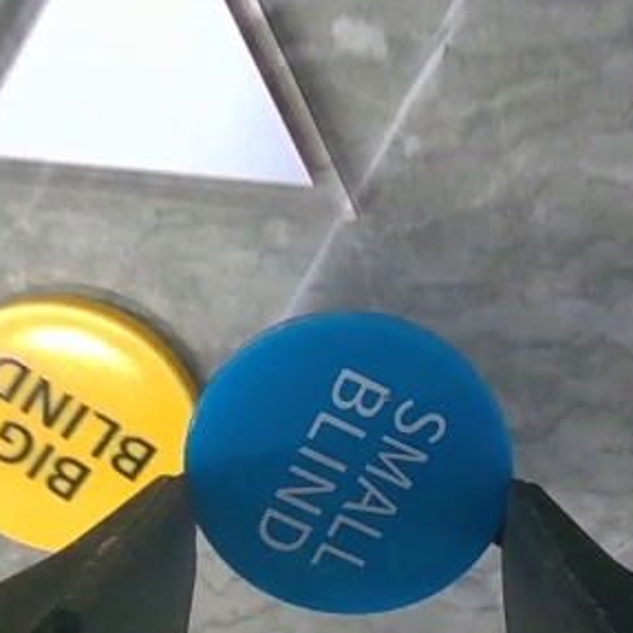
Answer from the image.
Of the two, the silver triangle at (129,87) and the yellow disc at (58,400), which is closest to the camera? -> the silver triangle
